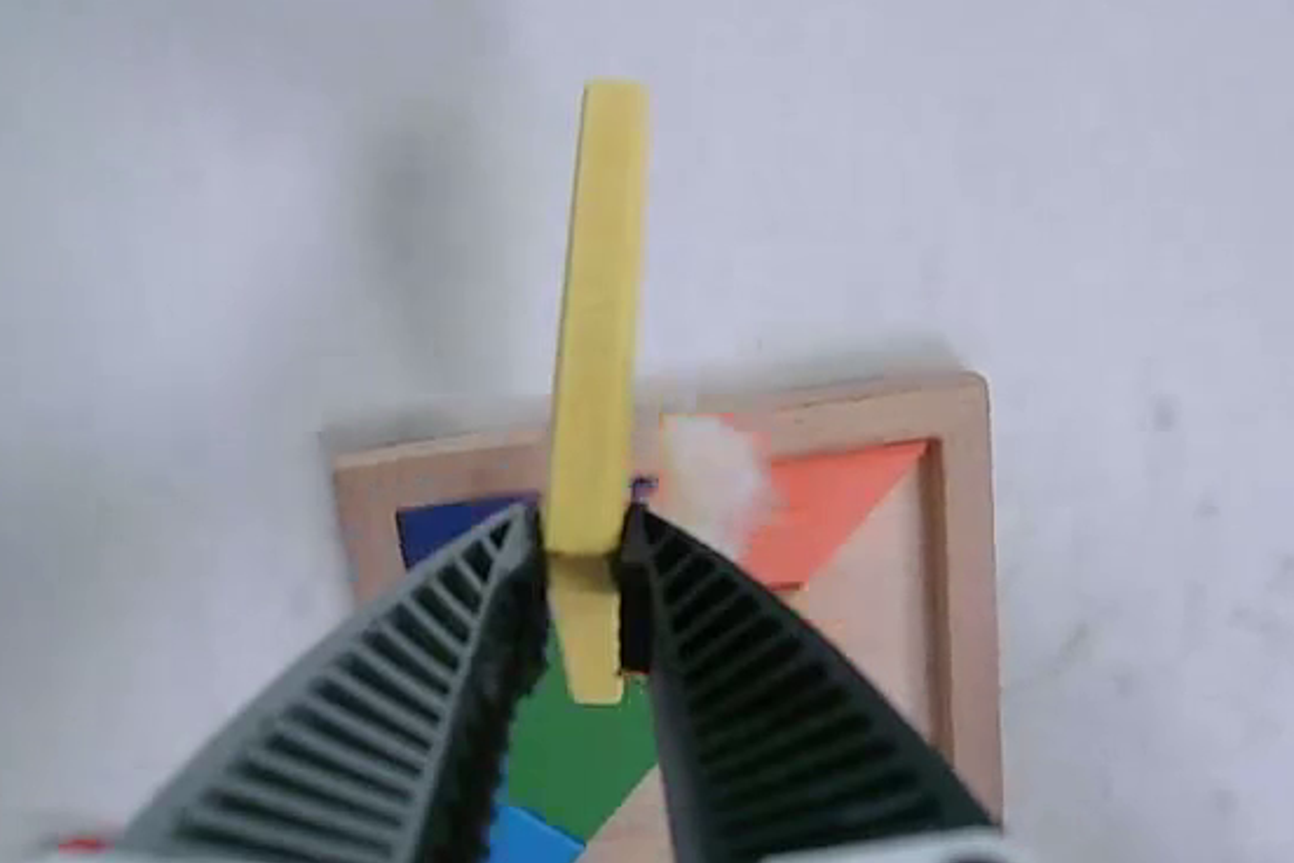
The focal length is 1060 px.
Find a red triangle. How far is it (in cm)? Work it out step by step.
Pixel: (826, 491)
Endpoints: (785, 459), (857, 526)
Span in pixels = √((857 − 785)² + (526 − 459)²) = 98 px
Physical span ≈ 2.0 cm
Distance = focal length × physical span ÷ span in pixels = 1060 × 2.0 ÷ 98 = 21.6 cm
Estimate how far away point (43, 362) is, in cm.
19.6
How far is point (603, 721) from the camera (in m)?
0.211
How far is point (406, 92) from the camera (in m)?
0.188
